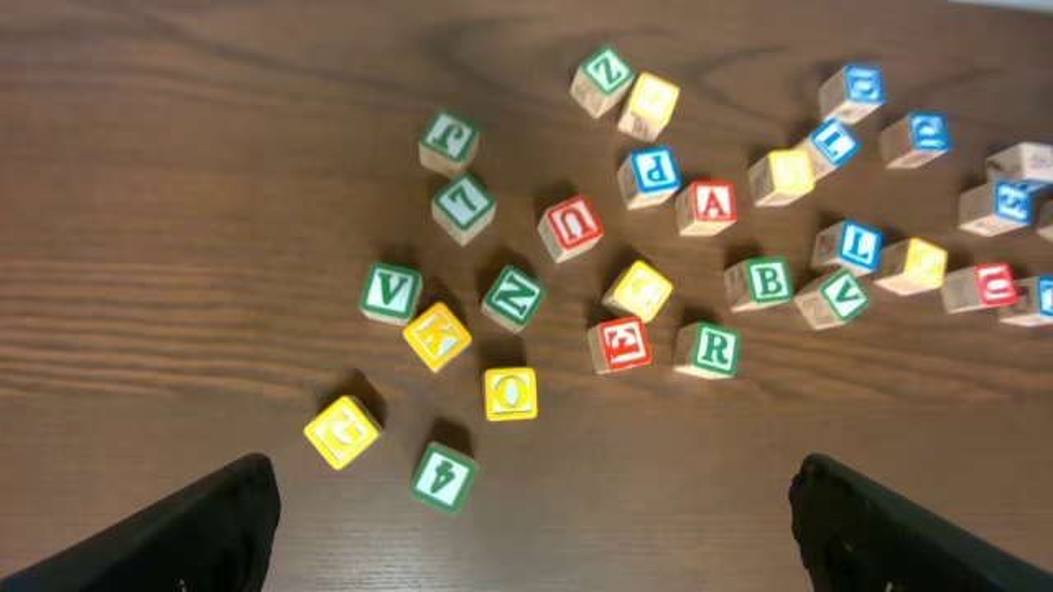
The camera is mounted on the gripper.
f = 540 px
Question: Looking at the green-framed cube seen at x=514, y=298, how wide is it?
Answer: Around 3.1 cm across.

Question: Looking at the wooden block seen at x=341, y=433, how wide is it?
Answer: Around 3.3 cm across.

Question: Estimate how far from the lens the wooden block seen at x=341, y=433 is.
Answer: It's 29.8 cm away.

